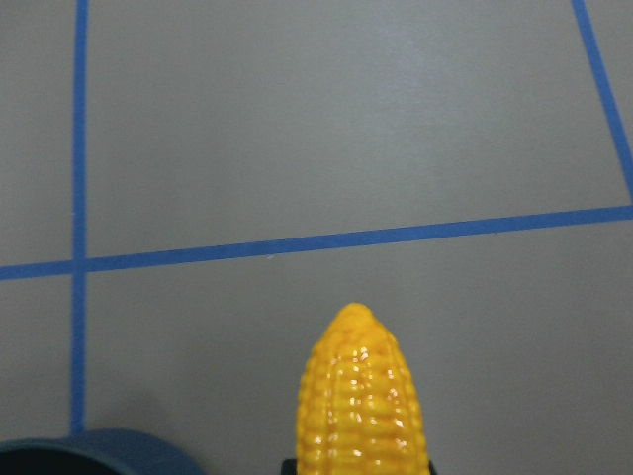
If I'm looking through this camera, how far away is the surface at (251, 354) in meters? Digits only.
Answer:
0.308
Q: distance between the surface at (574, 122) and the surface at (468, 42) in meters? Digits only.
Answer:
0.100
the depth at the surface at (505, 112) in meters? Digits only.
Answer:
0.341
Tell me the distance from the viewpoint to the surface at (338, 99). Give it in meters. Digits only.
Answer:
0.349
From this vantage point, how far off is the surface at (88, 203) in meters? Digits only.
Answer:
0.337
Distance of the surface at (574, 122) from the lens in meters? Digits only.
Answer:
0.336
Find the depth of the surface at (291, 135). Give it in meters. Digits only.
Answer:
0.344
